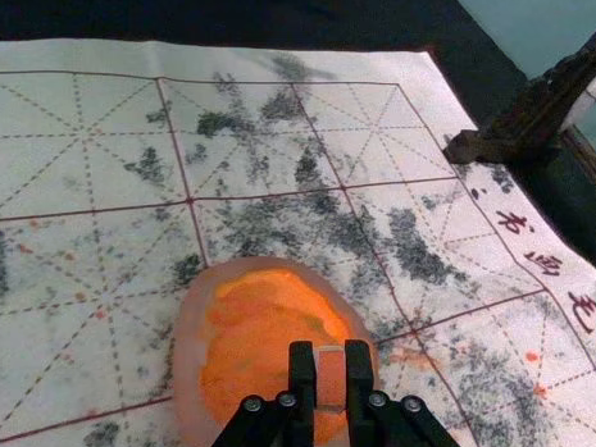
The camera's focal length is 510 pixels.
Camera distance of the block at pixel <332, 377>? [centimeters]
The camera is 15.0 centimeters from the block at pixel <332, 377>.

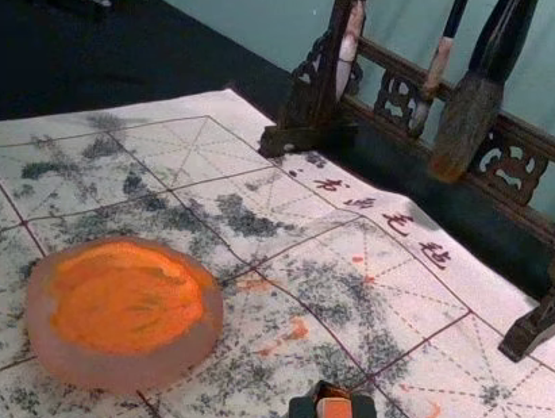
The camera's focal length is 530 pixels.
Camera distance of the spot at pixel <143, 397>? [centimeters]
The camera is 23.5 centimeters from the spot at pixel <143, 397>.

